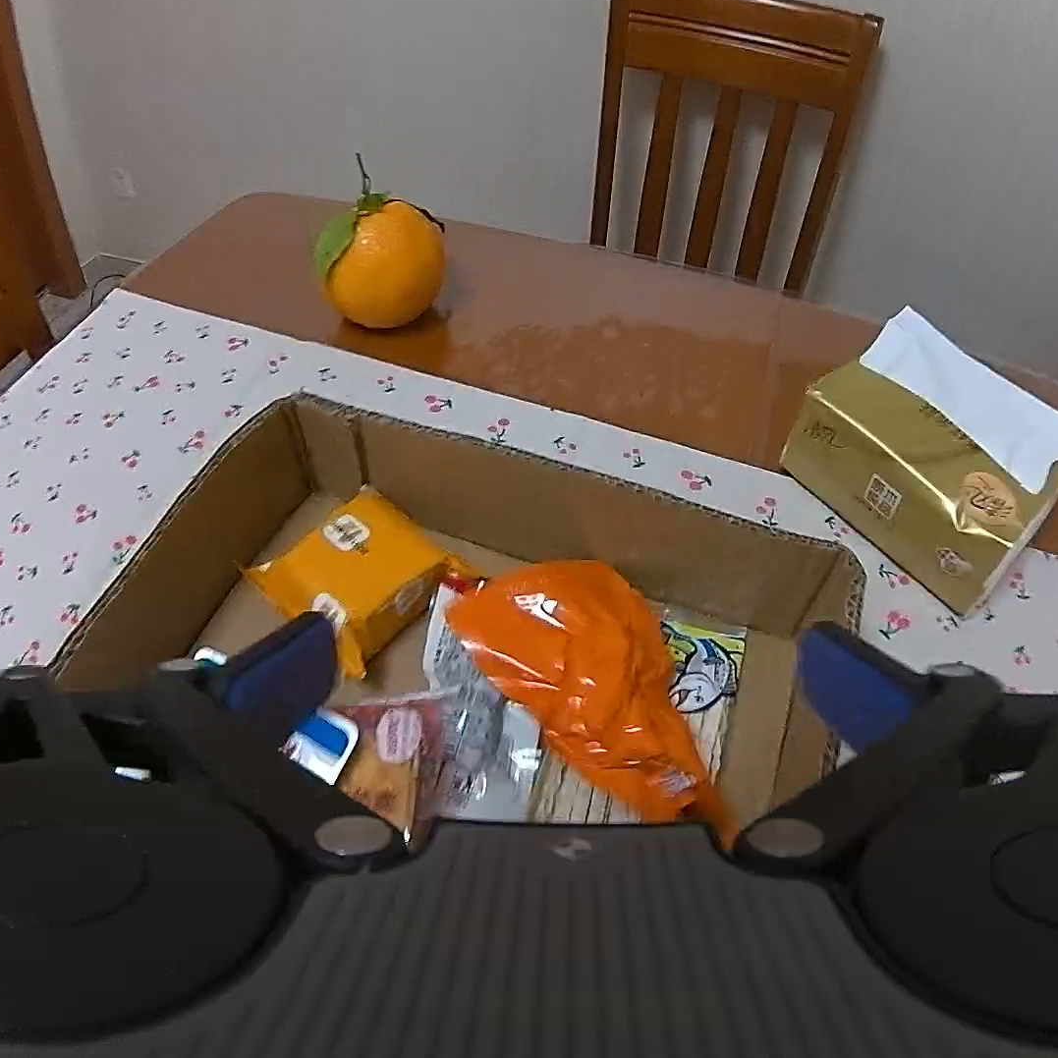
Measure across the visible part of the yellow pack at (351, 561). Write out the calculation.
True size ≈ 5.5 cm
Endpoints: (319, 525), (408, 626)
Size in the image = √((408 - 319)² + (626 - 525)²) = 135 px
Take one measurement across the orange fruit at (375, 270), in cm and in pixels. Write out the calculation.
True size ≈ 8.3 cm
Endpoints: (350, 323), (410, 202)
Size in the image = √((410 - 350)² + (323 - 202)²) = 135 px
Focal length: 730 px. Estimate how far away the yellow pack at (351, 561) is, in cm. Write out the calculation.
Distance = focal length × true size / size in the image = 730 × 5.5 / 135 = 29.7 cm
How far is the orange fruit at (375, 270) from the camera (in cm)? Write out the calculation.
Distance = focal length × true size / size in the image = 730 × 8.3 / 135 = 44.9 cm
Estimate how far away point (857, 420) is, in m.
0.332
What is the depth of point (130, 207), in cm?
158.2
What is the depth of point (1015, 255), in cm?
98.6
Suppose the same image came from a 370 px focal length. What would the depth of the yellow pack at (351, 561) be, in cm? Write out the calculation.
Distance = focal length × true size / size in the image = 370 × 5.5 / 135 = 15.1 cm
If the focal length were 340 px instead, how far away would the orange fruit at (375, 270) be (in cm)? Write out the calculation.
Distance = focal length × true size / size in the image = 340 × 8.3 / 135 = 20.9 cm
